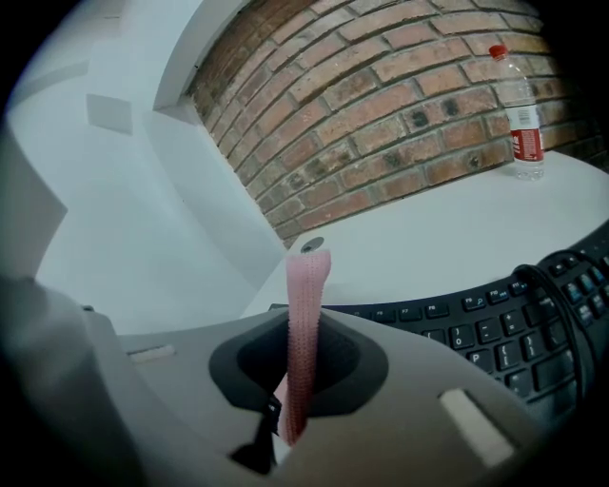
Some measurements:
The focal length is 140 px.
From where this photo was taken, how far away is the pink cloth at (x=307, y=314)?
3.1 inches
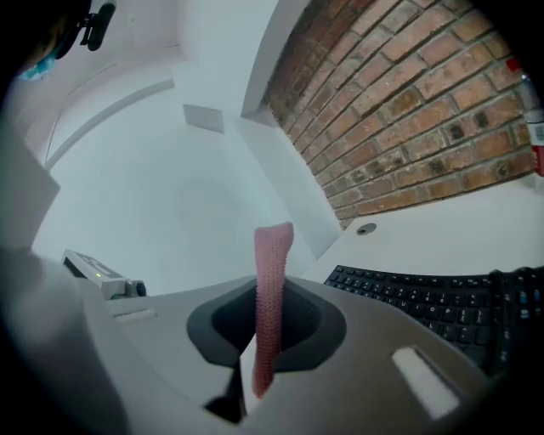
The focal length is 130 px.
From where this photo was taken, how far away is the spot at (x=207, y=102)?
18.6 inches
